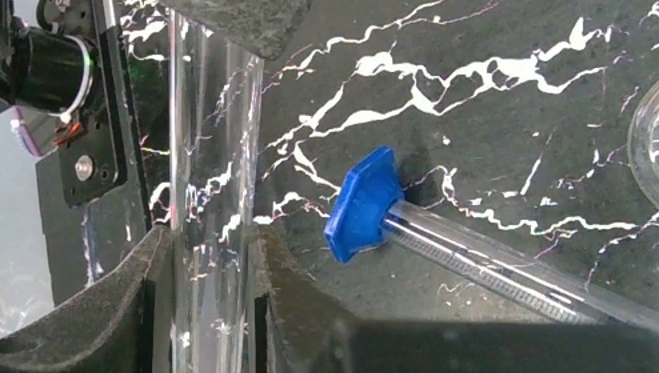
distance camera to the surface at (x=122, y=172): 41 centimetres
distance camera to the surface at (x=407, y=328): 4 centimetres
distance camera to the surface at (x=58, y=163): 46 centimetres
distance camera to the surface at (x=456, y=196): 28 centimetres
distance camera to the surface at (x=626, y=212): 25 centimetres
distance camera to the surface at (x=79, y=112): 43 centimetres
